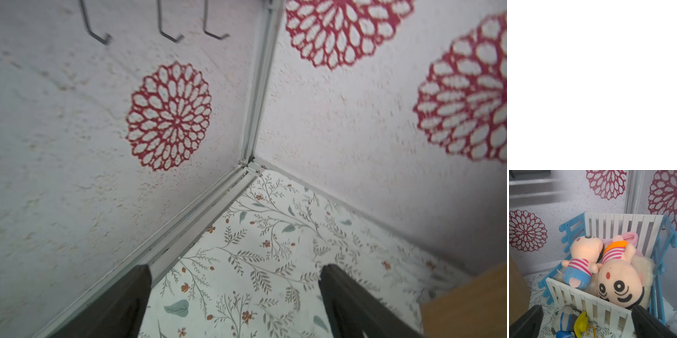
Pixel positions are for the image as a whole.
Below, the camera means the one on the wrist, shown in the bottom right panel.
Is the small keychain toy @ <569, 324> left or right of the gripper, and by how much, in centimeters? left 4.2 centimeters
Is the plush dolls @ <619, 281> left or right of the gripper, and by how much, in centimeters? right 6.6 centimeters
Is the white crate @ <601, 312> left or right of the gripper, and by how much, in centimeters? right 3.2 centimeters
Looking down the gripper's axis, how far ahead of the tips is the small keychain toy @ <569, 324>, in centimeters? 7.7 centimeters
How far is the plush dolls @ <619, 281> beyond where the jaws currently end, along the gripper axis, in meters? 0.100 meters
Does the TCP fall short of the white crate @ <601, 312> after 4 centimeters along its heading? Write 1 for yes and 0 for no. 1
